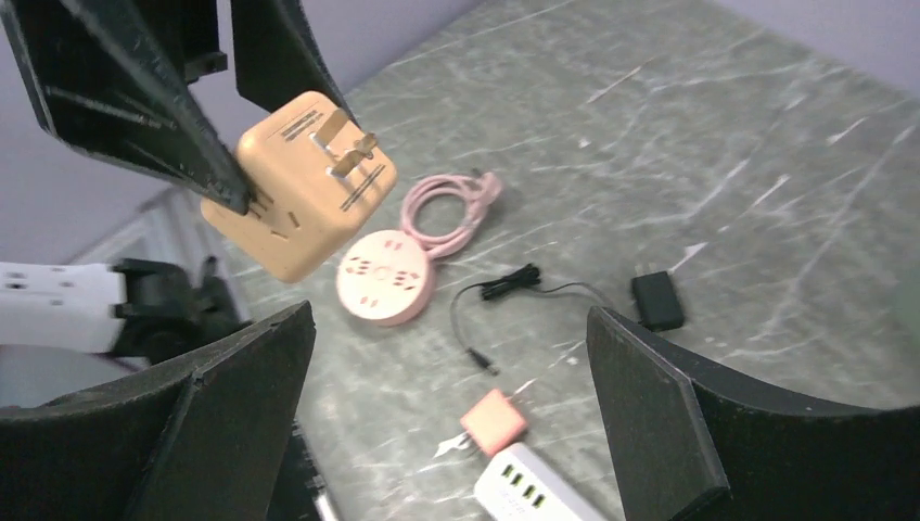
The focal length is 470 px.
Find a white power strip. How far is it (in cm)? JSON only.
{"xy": [522, 493], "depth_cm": 36.1}
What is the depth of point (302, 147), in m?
0.19
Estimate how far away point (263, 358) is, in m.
0.12
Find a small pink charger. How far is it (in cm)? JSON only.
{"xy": [384, 279], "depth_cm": 49.4}
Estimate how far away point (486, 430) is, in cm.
40.2
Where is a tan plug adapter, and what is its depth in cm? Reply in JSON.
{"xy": [315, 163], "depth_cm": 19.0}
